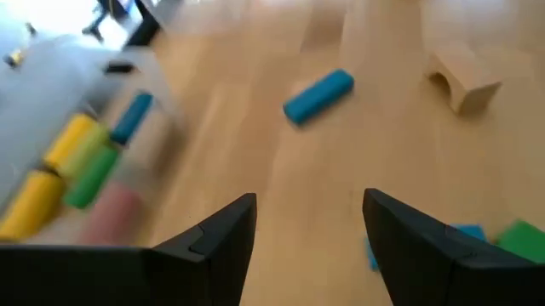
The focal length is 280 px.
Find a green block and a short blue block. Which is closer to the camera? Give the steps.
Green block: pixel (521, 240), depth ≈ 16.7 cm
Short blue block: pixel (329, 88), depth ≈ 28.0 cm
Comparison: 16.7 < 28.0
Answer: green block
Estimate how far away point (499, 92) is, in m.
0.257
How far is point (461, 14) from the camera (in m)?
0.324
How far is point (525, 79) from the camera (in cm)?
25.9
